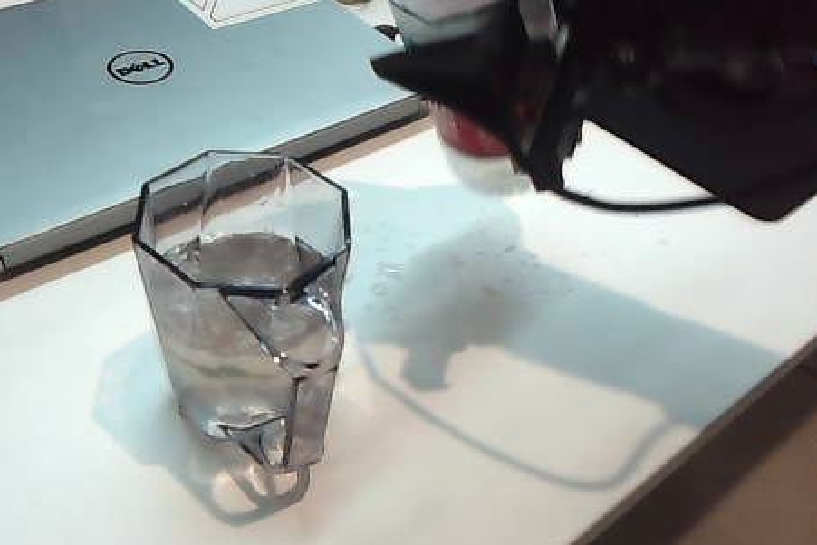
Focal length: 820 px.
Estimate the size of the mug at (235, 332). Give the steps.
True span ≈ 12.6 cm
Endpoints: (227, 457), (249, 152)
Span in the image = √((249 − 227)² + (457 − 152)²) = 306 px
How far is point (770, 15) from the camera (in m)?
0.27
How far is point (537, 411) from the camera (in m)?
0.37
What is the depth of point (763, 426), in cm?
131.1
